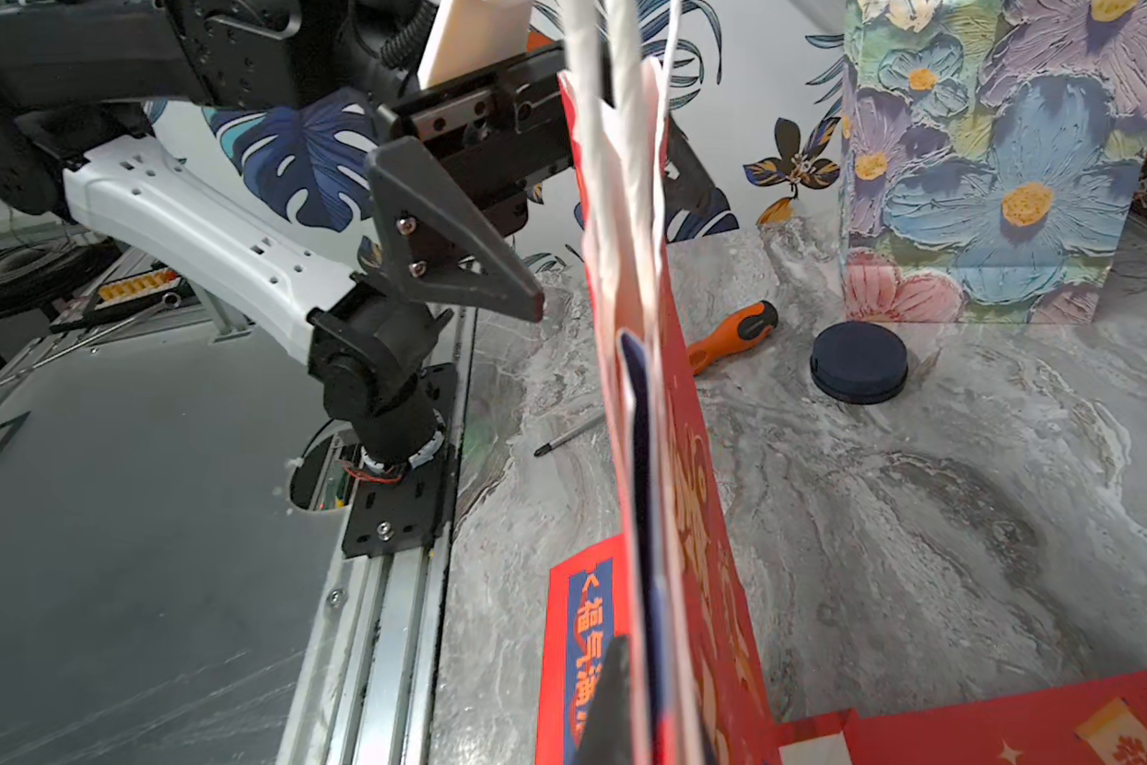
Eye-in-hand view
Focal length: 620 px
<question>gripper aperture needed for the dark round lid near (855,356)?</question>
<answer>Around 7.9 centimetres</answer>
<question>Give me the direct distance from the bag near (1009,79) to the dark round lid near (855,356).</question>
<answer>Around 23.0 centimetres</answer>
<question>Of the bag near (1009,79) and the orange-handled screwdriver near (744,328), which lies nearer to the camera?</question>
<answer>The bag</answer>
